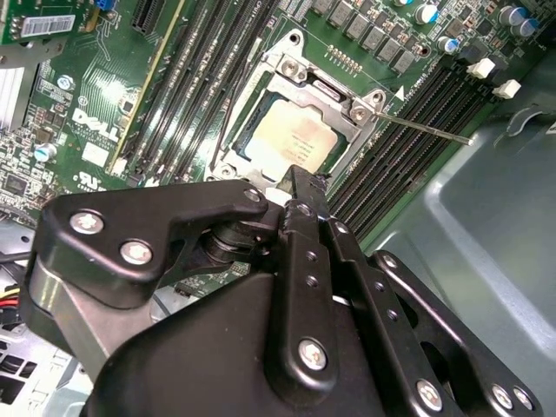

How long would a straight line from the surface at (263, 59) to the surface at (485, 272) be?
15.2 centimetres
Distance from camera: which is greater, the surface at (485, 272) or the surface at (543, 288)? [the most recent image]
The surface at (485, 272)
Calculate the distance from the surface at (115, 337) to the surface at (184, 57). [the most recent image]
15.3 centimetres
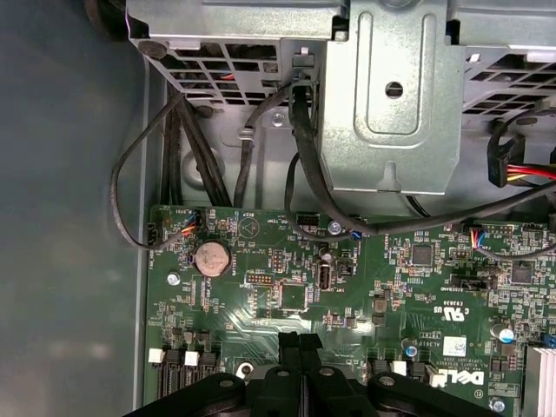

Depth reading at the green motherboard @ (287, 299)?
20.4 centimetres
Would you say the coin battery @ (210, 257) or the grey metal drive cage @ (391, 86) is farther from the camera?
The coin battery
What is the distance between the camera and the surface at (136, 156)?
18.9 centimetres
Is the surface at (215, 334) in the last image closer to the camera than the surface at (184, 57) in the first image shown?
No
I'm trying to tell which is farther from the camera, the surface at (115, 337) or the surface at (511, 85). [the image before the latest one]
The surface at (511, 85)
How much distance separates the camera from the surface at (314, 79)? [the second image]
15.0 centimetres
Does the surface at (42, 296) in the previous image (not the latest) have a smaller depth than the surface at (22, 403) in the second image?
Yes
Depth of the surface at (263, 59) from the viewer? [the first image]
17.9 centimetres
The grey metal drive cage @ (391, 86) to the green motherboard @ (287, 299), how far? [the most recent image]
13.2 centimetres
